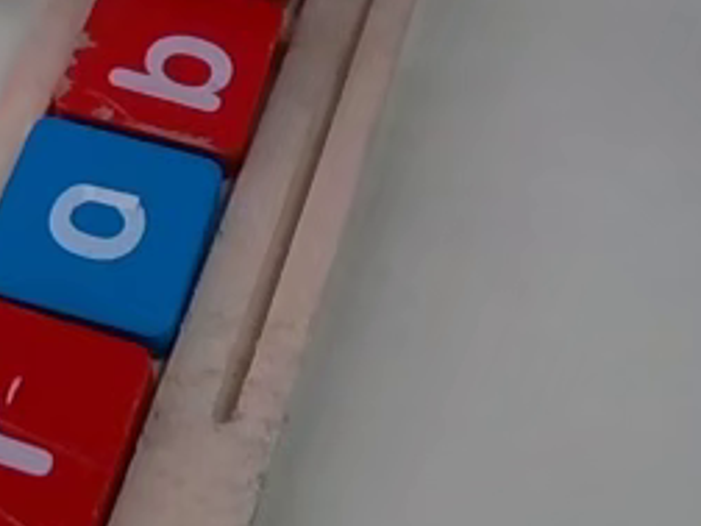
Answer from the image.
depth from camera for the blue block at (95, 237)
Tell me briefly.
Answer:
Depth: 17 centimetres.
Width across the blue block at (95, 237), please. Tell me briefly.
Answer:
It measures about 3 centimetres.
